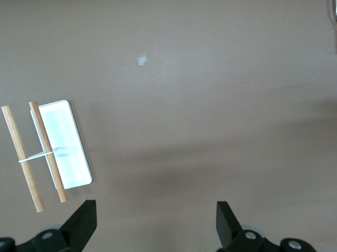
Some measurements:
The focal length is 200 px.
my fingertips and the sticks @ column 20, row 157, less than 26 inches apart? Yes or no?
Yes
